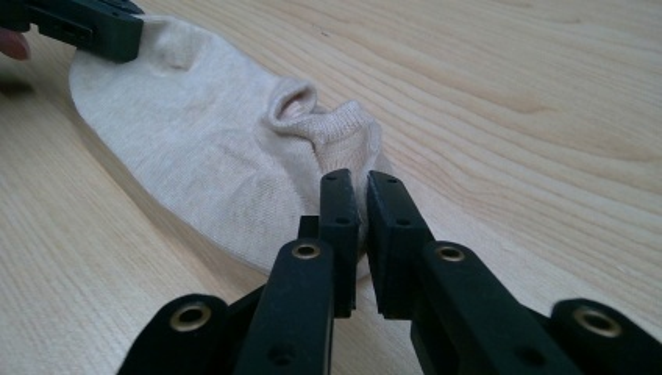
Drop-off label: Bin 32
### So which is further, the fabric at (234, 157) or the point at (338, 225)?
It's the fabric at (234, 157).

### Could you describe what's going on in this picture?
A pale, beige-grey sock lies on a surface with a light wood grain. Black gripper jaws reach in from the bottom and close near its cuff, while another black gripper is at its other end in the upper left. Part of a reddish, fingertip-like shape shows at the left edge.

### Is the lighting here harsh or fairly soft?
Fairly soft

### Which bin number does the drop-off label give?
Bin 32

